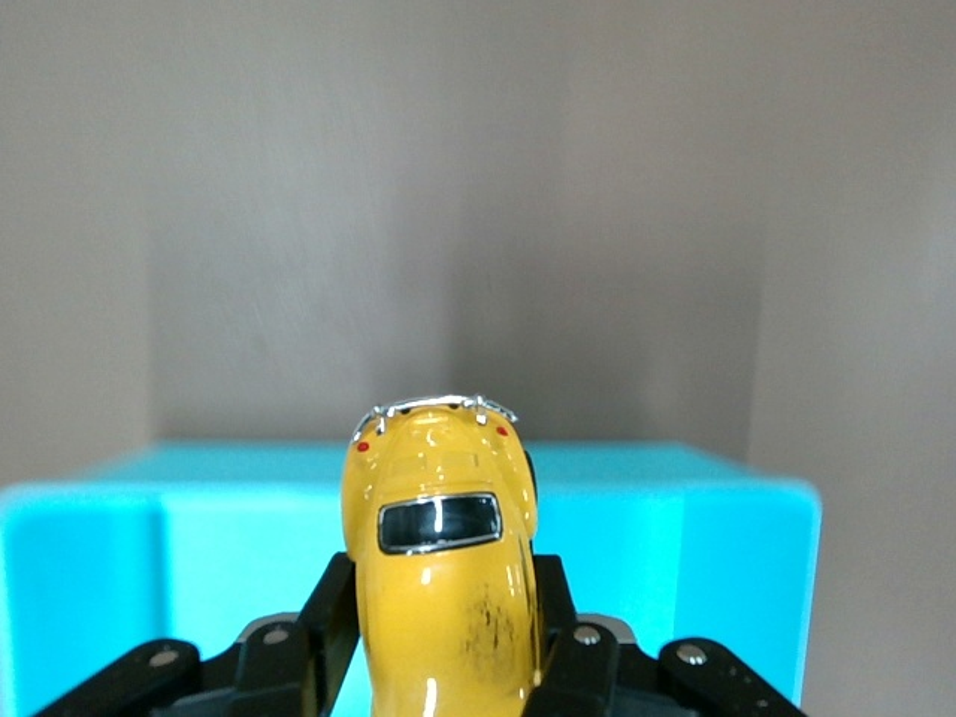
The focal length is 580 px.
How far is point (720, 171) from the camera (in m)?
0.317
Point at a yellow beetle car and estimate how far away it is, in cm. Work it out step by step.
Location: (439, 501)
Edges: (353, 560), (530, 554)
Size in the image = sqrt((530 - 353)**2 + (560 - 554)**2) = 177 px
True size ~ 4.0 cm
Distance = focal length * true size / size in the image = 580 * 4.0 / 177 = 13.1 cm
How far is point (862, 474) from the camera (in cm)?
35.4
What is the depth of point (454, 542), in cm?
12.3
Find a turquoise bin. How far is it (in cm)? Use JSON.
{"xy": [187, 541], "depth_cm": 30.5}
